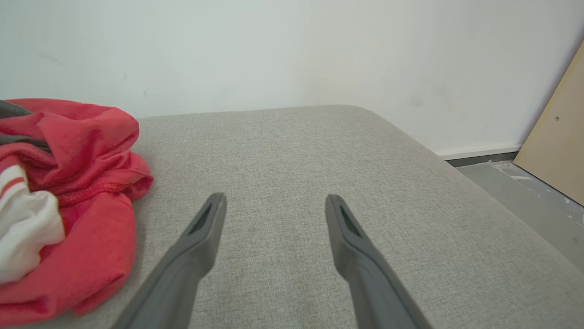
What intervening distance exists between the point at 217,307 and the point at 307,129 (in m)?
0.270

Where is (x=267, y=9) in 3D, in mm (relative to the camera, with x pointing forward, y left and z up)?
(515, 51, 320)

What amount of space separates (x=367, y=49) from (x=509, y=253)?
0.537 meters

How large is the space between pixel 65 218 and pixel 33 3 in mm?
507

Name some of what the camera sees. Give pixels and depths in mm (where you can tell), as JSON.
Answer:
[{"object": "white wall", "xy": [279, 41], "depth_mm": 555}, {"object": "grey upholstered seat", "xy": [310, 149], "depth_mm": 323}, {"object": "tan board", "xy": [572, 134]}]

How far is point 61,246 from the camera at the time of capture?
14.2 centimetres

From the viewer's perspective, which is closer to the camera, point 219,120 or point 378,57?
point 219,120

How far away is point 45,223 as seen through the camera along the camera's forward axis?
0.135m

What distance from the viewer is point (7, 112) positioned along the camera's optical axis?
172 millimetres

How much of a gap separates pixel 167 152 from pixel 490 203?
0.357 m

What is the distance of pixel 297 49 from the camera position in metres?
0.575

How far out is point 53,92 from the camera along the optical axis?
484 millimetres

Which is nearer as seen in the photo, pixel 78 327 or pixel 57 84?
pixel 78 327

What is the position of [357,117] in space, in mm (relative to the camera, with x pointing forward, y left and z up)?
(447, -111, 82)

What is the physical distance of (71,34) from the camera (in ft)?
1.453

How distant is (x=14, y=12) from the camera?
1.305 ft

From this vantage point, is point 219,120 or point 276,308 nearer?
point 276,308

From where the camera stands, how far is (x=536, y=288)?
0.632 ft
